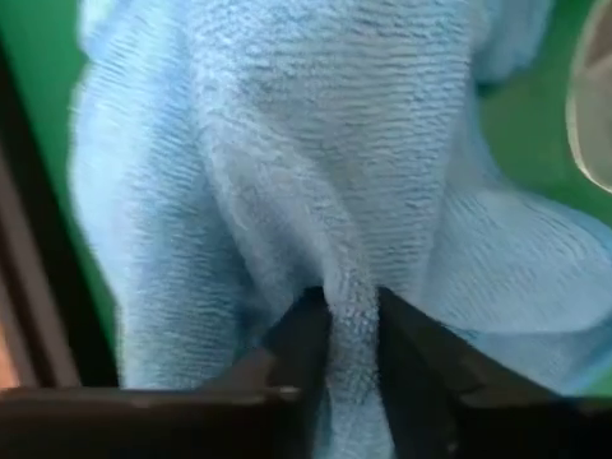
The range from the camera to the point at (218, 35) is 9.1 cm.
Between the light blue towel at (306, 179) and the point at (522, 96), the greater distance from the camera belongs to the point at (522, 96).
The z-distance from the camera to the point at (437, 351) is 6.8 cm.
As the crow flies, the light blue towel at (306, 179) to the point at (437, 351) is 4.4 cm.
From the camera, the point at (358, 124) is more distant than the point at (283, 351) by 2.7 cm.
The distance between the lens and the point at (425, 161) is 9.9 cm.
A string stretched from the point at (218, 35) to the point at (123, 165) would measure 3.8 cm.
